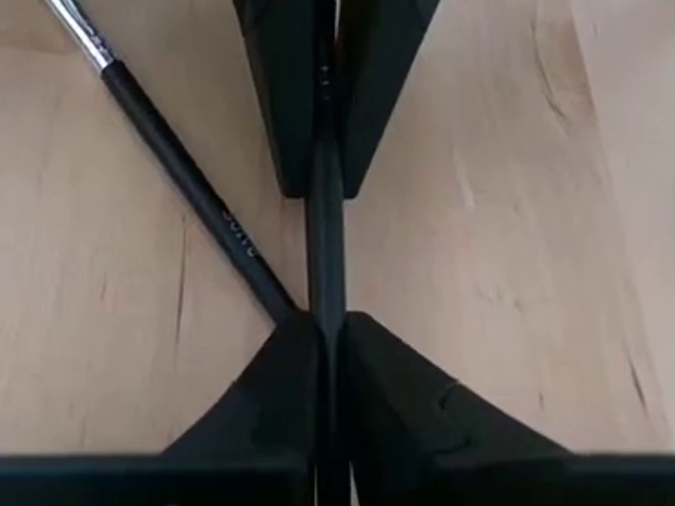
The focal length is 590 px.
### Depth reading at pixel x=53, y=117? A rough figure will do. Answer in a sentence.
It's roughly 12 centimeters from the lens.

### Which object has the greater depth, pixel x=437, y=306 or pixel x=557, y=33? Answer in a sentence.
Pixel x=557, y=33 is farther.

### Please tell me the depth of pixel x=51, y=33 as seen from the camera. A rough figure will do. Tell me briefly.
Close to 13 centimeters.

